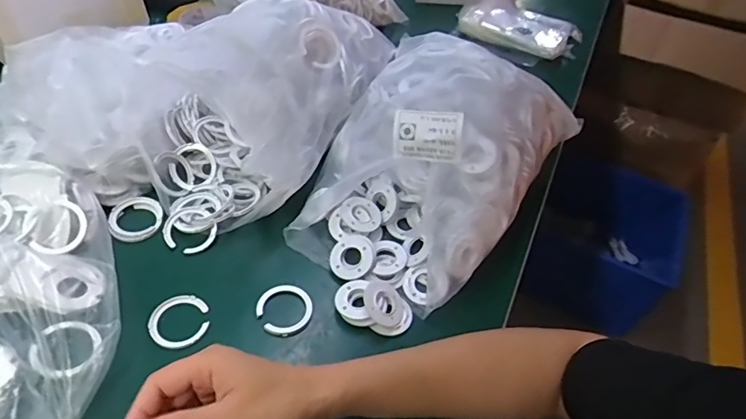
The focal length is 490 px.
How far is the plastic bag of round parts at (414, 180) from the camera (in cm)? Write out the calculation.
Endpoints: (526, 70), (350, 307)
Actual size ~ 32.5 cm
Apparent size = sqrt((526 - 350)**2 + (307 - 70)**2) = 295 px
Depth = focal length * actual size / apparent size = 490 * 32.5 / 295 = 54.0 cm
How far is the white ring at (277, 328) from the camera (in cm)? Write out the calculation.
Endpoints: (255, 310), (313, 310)
Actual size ~ 5.5 cm
Apparent size = 313 - 255 = 58 px
Depth = focal length * actual size / apparent size = 490 * 5.5 / 58 = 46.5 cm
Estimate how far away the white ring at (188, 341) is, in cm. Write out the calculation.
Endpoints: (147, 322), (210, 322)
Actual size ~ 5.7 cm
Apparent size = 210 - 147 = 63 px
Depth = focal length * actual size / apparent size = 490 * 5.7 / 63 = 44.3 cm
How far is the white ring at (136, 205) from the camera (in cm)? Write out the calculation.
Endpoints: (108, 219), (163, 219)
Actual size ~ 5.9 cm
Apparent size = 163 - 108 = 55 px
Depth = focal length * actual size / apparent size = 490 * 5.9 / 55 = 52.6 cm
